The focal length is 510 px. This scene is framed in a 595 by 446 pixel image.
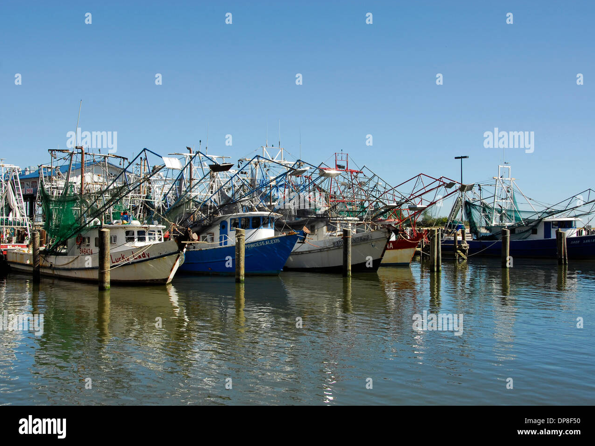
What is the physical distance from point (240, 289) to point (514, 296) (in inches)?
517

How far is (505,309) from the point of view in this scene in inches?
796

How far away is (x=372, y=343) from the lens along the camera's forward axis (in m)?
14.4

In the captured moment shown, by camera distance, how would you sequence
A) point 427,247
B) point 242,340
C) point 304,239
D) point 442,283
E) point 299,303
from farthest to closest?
point 427,247
point 304,239
point 442,283
point 299,303
point 242,340

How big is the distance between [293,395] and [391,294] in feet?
51.3

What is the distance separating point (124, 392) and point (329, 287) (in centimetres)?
1799

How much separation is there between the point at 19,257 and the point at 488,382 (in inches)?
1330

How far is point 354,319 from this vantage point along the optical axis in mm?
18021

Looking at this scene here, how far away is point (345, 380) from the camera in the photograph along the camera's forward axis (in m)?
11.0

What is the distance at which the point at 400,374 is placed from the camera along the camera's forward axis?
11372mm

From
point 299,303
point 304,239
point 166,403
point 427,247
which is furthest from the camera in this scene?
point 427,247

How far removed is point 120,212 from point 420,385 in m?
30.8

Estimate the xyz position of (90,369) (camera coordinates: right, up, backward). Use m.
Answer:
(-4.81, -3.41, -11.76)

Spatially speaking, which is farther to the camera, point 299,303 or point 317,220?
point 317,220

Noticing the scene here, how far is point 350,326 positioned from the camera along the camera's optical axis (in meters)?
16.8

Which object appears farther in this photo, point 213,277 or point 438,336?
point 213,277

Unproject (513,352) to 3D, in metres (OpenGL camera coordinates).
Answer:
(5.68, -3.40, -13.30)

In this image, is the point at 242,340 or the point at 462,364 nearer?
the point at 462,364

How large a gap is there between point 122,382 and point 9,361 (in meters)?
3.74

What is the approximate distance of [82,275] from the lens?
27673 mm

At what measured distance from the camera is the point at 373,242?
36040 millimetres

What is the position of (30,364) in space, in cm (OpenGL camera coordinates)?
(-645, -342, -1224)

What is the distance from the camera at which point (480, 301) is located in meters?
22.6
